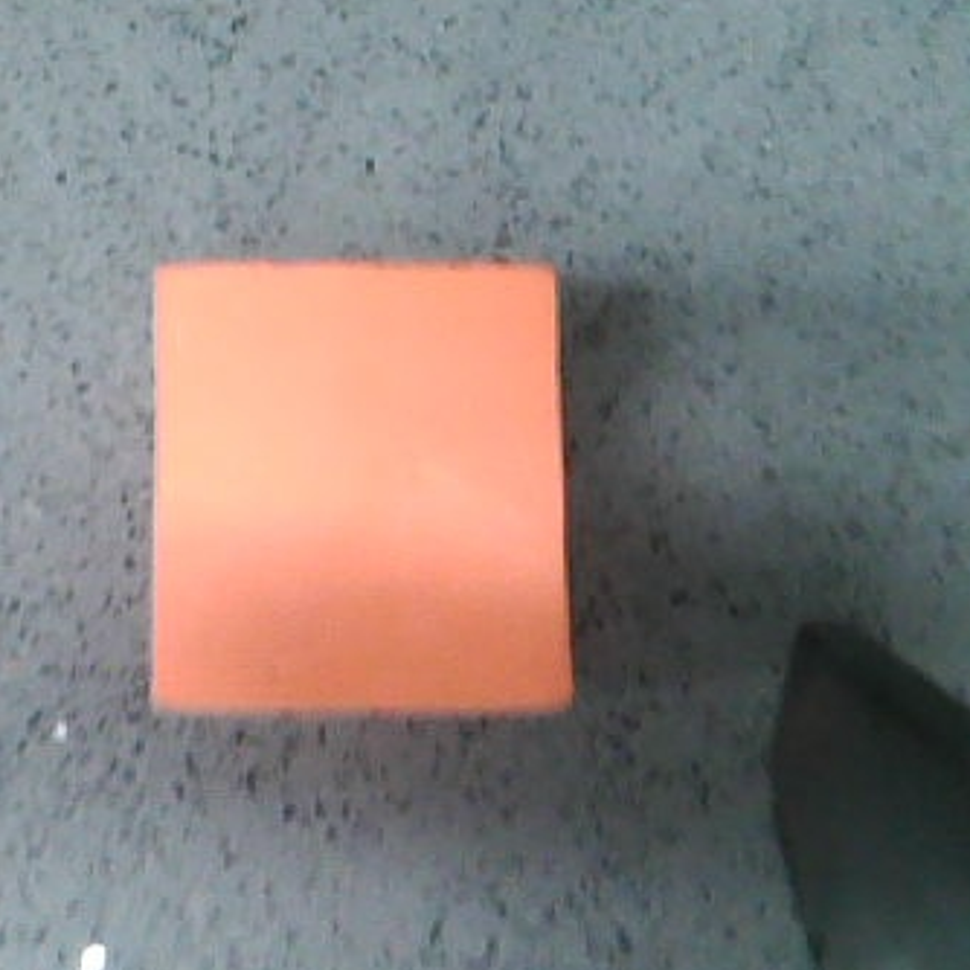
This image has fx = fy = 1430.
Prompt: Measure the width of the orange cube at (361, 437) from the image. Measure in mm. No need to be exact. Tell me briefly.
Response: Probably around 58 mm.

